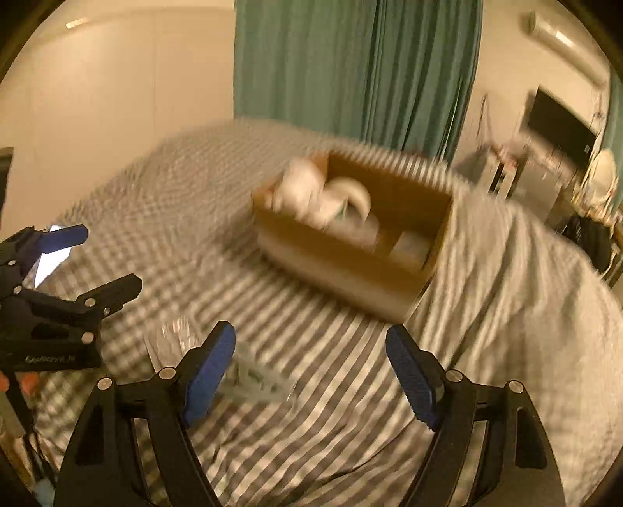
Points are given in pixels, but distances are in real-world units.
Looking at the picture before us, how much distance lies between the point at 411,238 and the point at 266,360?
27.5cm

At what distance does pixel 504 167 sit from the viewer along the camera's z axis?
1.199 meters

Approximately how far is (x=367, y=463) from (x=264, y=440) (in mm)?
98

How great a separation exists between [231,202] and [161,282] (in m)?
0.223

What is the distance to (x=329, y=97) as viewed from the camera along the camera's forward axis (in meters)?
1.348

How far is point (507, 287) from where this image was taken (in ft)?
0.901

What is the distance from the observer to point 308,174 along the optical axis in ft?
0.956

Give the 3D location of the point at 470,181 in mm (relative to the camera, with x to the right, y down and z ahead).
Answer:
(1366, -692, 1649)

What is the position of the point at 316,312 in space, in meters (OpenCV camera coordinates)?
(0.006, 0.061, 0.280)

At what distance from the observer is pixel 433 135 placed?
5.986 feet

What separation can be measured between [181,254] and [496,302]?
0.467 m

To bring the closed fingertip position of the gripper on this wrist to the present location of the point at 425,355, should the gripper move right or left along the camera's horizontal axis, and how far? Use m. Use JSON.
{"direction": "right", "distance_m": 0.043}

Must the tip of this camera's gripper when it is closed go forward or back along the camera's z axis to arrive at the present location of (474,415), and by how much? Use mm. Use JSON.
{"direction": "back", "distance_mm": 81}

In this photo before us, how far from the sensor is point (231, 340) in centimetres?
10.2

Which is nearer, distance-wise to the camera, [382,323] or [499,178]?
[382,323]

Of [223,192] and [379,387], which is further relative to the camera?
[223,192]

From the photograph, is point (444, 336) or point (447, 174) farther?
point (447, 174)

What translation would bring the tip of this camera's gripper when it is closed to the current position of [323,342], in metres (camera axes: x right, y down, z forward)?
(0.012, 0.051, 0.122)

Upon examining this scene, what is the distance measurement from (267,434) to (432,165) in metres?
0.687

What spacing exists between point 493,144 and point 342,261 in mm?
2167

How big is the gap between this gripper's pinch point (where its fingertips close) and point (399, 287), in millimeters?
117

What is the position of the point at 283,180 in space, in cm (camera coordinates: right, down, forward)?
(-3.5, -10.1, 28.4)

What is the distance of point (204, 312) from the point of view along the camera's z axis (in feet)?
0.877

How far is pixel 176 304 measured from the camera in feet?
0.860

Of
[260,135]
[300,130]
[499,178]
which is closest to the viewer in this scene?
[260,135]

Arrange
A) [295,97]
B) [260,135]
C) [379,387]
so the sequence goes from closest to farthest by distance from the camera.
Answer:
[379,387]
[260,135]
[295,97]

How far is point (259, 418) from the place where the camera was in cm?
18.5
